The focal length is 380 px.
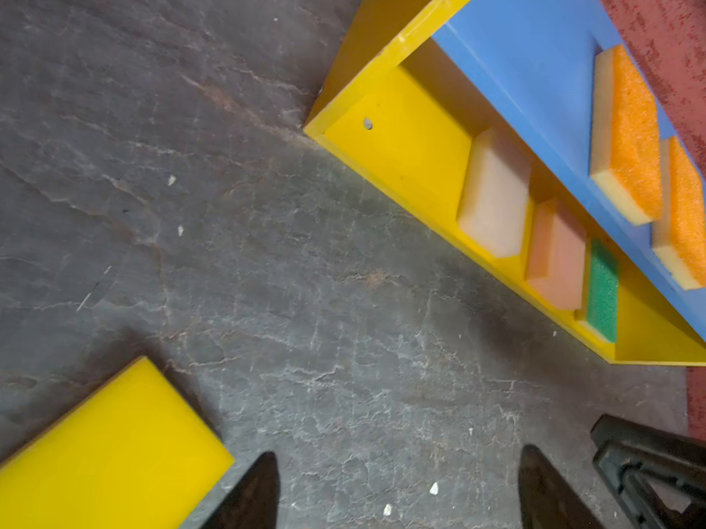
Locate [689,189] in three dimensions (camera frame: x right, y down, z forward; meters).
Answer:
(0.307, -0.064, 0.312)

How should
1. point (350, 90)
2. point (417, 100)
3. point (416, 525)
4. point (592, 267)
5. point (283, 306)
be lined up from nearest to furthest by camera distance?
point (350, 90)
point (283, 306)
point (416, 525)
point (417, 100)
point (592, 267)

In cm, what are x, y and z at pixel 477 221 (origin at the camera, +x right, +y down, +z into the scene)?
(11.7, -3.8, 34.4)

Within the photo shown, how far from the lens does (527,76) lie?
0.220m

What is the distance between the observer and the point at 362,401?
0.961 feet

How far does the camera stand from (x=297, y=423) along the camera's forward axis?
0.265 metres

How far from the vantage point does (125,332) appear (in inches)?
8.83

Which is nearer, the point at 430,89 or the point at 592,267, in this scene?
the point at 430,89

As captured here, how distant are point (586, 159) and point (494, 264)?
15.4 cm

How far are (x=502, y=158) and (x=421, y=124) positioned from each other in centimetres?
9.2

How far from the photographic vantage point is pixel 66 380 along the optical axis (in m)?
0.209

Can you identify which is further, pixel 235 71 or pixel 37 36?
pixel 235 71

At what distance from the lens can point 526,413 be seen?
0.393 m

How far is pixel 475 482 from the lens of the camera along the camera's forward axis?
0.341 meters

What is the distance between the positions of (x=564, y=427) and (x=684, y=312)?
17.9cm

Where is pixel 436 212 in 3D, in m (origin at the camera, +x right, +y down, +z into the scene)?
(0.079, -0.046, 0.349)

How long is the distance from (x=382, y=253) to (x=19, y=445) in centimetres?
23.3

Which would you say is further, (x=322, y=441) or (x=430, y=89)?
(x=430, y=89)

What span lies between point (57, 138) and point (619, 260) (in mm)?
638

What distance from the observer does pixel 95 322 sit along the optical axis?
218mm

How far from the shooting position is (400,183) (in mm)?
331

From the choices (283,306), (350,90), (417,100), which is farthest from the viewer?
(417,100)

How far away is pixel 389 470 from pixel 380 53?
0.888 ft
